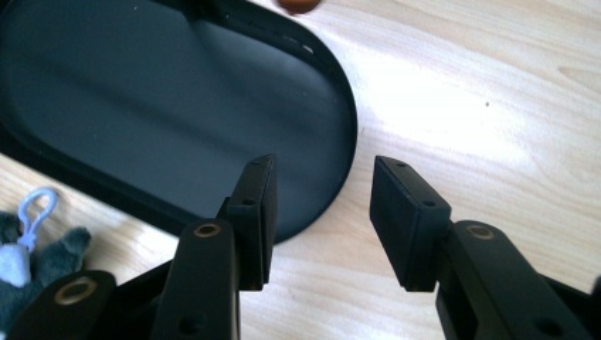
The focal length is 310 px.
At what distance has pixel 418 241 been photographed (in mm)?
73

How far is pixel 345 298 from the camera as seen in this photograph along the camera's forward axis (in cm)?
21.0

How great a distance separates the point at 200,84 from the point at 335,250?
0.500 ft

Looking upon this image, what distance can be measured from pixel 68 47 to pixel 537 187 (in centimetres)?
35.2

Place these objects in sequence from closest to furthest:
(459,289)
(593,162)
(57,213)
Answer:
(459,289)
(593,162)
(57,213)

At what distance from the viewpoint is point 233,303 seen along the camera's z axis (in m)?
0.051

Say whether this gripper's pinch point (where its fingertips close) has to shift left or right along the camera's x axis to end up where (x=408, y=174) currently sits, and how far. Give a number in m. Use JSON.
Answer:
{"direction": "right", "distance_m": 0.022}

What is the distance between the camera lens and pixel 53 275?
191 millimetres

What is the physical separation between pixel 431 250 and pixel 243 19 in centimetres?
20.8

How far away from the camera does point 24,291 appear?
186mm

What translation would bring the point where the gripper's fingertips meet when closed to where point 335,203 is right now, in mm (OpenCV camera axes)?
(16, 17, 101)

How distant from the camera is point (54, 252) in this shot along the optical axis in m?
0.194

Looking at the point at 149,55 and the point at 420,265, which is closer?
the point at 420,265

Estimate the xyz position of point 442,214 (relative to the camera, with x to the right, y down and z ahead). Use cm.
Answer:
(3.2, 1.0, 7.0)

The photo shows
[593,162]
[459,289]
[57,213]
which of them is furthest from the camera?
[57,213]

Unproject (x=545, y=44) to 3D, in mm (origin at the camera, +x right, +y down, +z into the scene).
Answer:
(165, -85, 206)

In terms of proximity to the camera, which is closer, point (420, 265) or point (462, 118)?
point (420, 265)

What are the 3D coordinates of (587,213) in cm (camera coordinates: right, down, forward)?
(18.7, 2.8, 20.0)

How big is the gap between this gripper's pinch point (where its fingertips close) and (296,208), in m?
0.104

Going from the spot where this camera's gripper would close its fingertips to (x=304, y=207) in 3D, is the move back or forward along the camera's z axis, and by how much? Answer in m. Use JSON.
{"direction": "forward", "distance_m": 0.101}

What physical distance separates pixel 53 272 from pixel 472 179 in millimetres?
278

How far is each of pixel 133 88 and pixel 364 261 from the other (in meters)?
0.209

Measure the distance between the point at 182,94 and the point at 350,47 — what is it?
12.6cm

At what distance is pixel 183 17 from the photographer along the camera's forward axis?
0.743ft

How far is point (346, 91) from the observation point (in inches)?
8.19

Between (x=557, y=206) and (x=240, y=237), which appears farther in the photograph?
(x=557, y=206)

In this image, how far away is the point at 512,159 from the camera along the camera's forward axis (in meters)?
0.205
